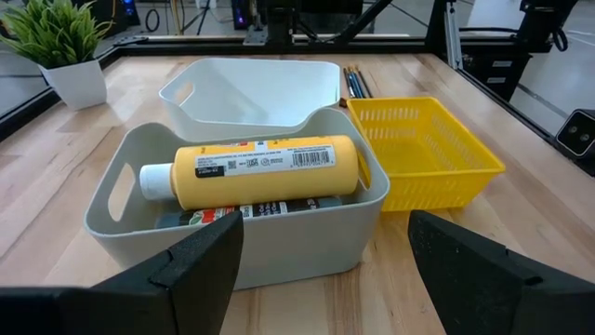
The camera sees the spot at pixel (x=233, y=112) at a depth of 44.6 cm.
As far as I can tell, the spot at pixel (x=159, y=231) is 17.0 cm from the camera.
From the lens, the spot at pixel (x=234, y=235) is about 9.4 cm away.
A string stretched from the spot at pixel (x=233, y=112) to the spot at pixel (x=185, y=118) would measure 12.4 cm.
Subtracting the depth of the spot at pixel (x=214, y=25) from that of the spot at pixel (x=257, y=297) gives -389.4 cm.
